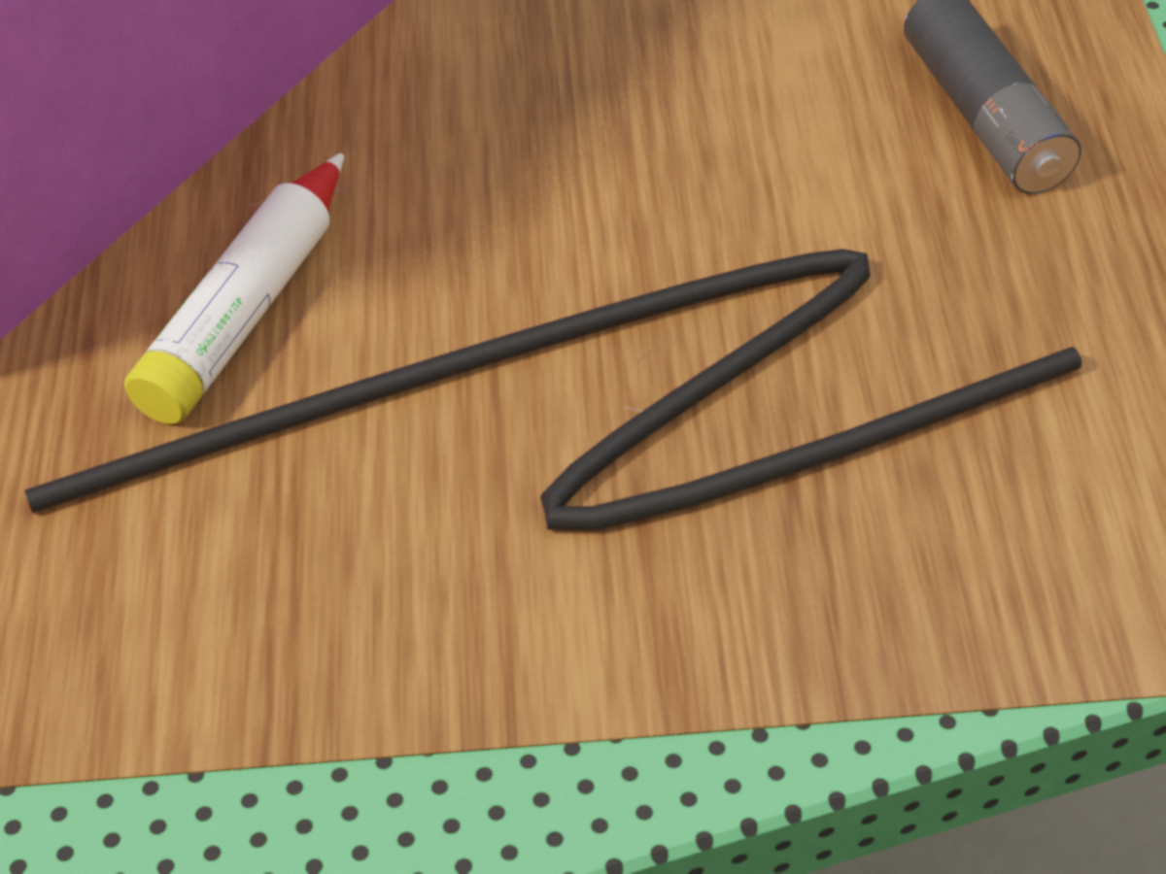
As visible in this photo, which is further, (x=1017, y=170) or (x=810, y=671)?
(x=1017, y=170)

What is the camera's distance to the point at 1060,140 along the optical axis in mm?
535

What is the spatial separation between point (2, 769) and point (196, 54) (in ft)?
0.690

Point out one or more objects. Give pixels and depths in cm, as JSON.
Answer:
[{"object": "marker", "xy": [233, 296], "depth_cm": 51.3}]

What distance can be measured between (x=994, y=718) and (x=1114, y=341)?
12.1cm

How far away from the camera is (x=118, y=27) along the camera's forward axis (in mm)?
517

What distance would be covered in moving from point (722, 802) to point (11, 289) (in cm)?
23.6

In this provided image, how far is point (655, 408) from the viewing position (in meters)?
0.495

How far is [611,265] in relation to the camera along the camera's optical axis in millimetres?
537

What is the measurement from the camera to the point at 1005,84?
1.796 ft

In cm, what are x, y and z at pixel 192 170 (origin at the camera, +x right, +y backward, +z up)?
(-11.2, -56.8, 7.7)

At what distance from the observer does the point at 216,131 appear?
57.0cm

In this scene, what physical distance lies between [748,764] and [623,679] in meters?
0.035

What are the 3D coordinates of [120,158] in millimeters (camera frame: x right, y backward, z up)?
(-126, -539, 76)

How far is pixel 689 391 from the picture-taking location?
0.499 meters

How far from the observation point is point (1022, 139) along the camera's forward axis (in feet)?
1.758

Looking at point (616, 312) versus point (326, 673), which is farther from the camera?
point (616, 312)

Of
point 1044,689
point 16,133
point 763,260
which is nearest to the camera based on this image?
point 1044,689
